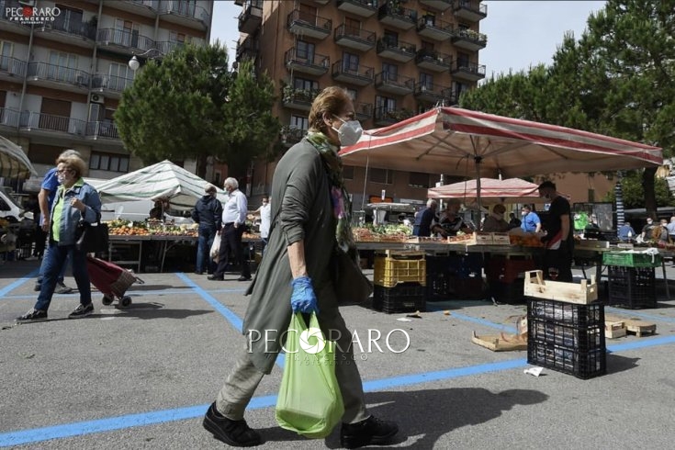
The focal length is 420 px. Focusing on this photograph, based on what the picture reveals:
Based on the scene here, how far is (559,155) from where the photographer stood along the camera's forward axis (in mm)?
8383

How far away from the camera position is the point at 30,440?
2.20m

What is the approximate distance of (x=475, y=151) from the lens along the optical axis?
313 inches

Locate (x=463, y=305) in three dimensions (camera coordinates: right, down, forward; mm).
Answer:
(2019, 1289, 6668)

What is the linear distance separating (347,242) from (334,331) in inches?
19.0

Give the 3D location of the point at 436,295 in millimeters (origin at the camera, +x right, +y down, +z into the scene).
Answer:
(1682, 1191, 7047)

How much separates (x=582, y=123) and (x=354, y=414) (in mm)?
23697

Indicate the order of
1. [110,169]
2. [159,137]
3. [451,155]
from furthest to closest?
[110,169] → [159,137] → [451,155]

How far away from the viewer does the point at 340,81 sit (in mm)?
33469

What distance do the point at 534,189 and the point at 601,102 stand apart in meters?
14.5

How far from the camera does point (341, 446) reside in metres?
2.24

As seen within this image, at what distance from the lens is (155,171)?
36.5ft

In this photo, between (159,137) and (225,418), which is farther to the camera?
(159,137)

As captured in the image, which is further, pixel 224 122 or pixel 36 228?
pixel 224 122

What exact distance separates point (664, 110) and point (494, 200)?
480 inches

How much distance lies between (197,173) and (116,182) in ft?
52.4

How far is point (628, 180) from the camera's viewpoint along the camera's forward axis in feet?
113

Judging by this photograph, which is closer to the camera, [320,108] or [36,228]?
[320,108]

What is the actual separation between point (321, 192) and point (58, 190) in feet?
13.5

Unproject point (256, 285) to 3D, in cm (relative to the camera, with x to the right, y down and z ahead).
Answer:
(-44, 32, 224)

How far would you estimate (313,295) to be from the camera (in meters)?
1.99

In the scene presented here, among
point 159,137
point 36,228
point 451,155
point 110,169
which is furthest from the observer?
point 110,169

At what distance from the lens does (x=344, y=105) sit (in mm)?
2373
